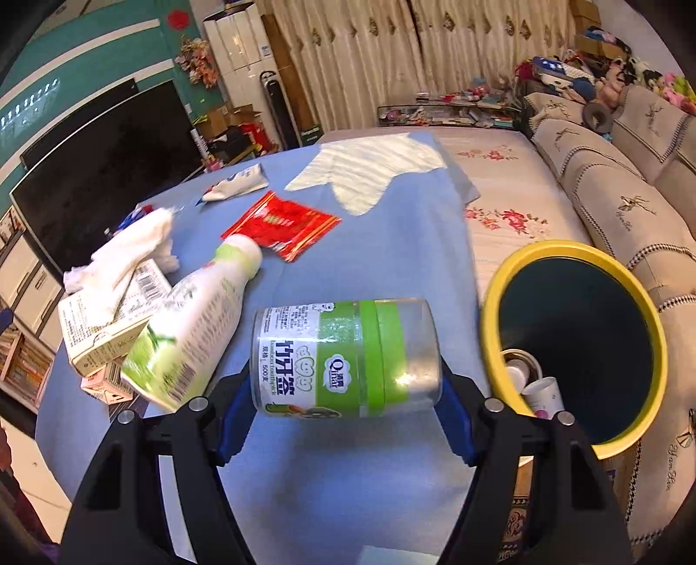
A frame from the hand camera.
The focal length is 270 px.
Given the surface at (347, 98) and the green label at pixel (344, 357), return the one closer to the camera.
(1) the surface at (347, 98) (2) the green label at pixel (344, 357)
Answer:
(2)
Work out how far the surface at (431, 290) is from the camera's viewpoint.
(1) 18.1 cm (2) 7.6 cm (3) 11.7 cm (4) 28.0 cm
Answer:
(1)
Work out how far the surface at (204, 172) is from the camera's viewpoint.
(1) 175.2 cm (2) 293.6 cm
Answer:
(1)
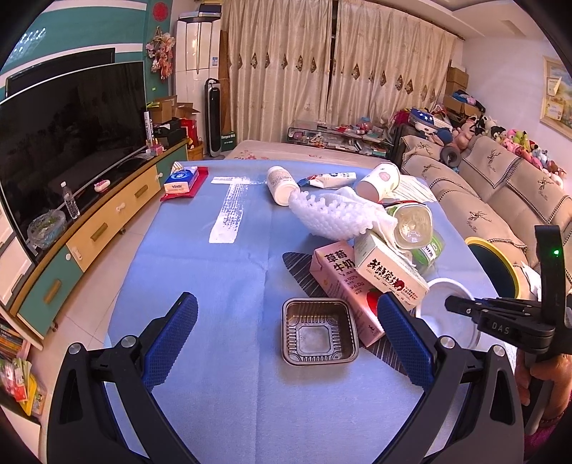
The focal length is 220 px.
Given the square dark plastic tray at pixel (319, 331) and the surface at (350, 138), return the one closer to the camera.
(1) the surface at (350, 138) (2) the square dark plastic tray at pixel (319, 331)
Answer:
(2)
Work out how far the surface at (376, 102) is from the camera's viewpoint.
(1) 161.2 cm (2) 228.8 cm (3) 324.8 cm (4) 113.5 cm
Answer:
(2)
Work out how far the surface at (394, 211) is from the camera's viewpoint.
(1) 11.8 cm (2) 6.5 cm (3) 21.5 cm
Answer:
(3)
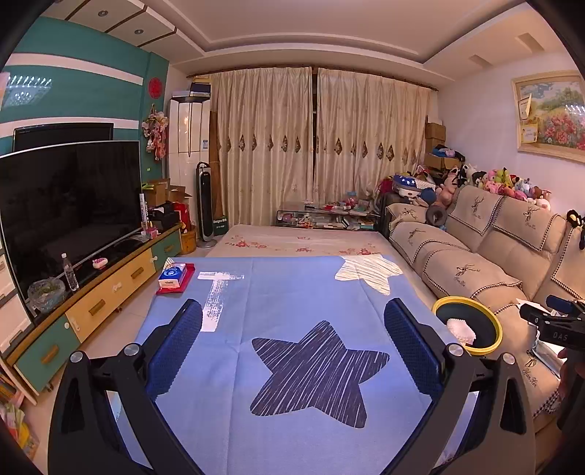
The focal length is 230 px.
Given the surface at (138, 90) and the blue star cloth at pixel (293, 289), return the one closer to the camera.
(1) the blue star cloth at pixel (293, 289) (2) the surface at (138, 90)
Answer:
(1)
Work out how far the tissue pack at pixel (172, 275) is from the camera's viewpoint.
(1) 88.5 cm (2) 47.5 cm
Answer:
(2)
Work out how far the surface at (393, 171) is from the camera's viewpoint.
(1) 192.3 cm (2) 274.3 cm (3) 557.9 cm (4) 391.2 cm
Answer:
(2)
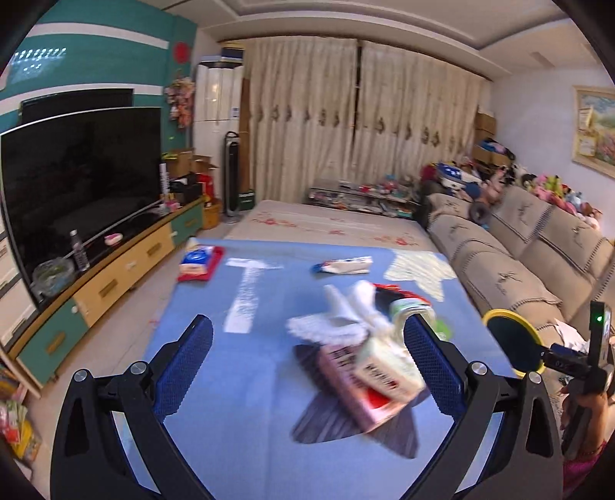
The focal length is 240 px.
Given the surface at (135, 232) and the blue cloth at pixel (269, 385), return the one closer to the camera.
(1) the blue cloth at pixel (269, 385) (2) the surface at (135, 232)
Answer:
(1)
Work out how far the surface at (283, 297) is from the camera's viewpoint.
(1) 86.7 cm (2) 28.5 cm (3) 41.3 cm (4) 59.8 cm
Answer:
(3)
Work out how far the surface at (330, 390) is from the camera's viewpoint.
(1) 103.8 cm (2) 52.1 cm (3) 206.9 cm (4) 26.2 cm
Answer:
(4)
